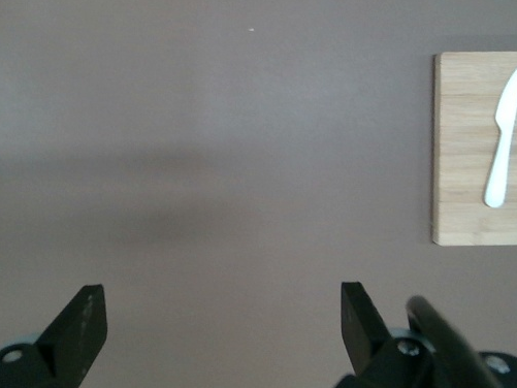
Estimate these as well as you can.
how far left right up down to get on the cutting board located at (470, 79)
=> right 28.1 cm, then up 10.0 cm
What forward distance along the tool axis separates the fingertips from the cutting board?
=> 32.6 cm
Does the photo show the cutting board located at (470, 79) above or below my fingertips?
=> above
